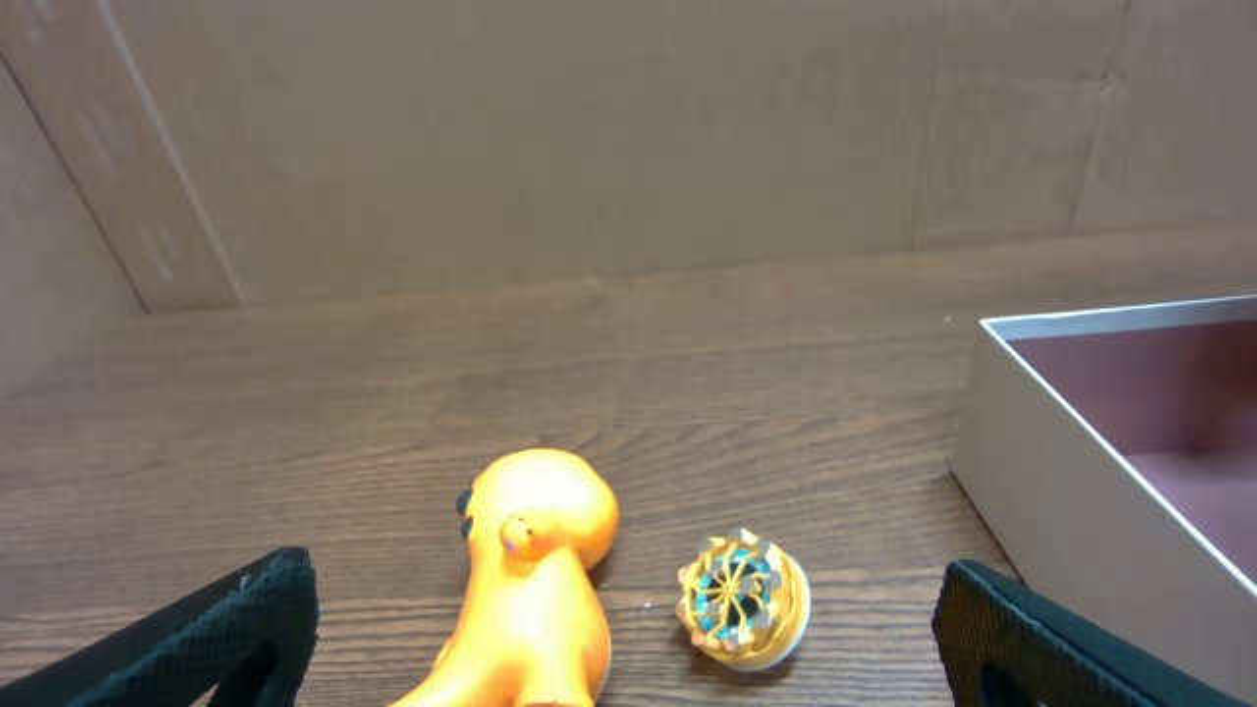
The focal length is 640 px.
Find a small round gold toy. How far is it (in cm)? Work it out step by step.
Pixel: (743, 607)
Edge pixels: (692, 563), (798, 642)
Apparent span = sqrt((798 - 692)**2 + (642 - 563)**2) = 132 px
Physical span ~ 5.0 cm
Distance = focal length * physical span / apparent span = 640 * 5.0 / 132 = 24.2 cm
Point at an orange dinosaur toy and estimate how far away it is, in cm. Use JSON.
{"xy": [525, 654], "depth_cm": 20.3}
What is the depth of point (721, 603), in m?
0.249
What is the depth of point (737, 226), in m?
0.587
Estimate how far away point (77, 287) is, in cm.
59.6
